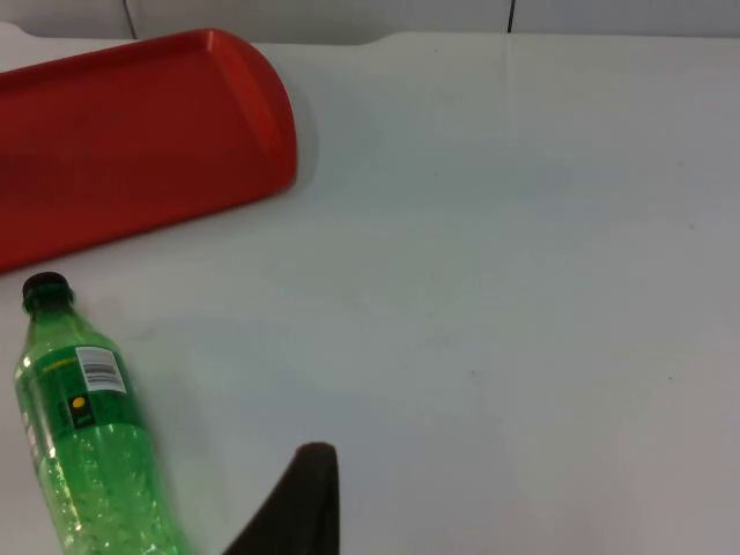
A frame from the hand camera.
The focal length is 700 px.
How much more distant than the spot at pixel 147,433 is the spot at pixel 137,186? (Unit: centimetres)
17.8
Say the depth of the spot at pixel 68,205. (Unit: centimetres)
57.1
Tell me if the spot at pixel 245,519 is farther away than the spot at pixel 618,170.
No.
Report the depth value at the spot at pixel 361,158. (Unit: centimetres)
60.8
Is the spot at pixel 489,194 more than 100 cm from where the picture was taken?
No.
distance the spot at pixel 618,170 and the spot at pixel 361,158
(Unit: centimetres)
21.5
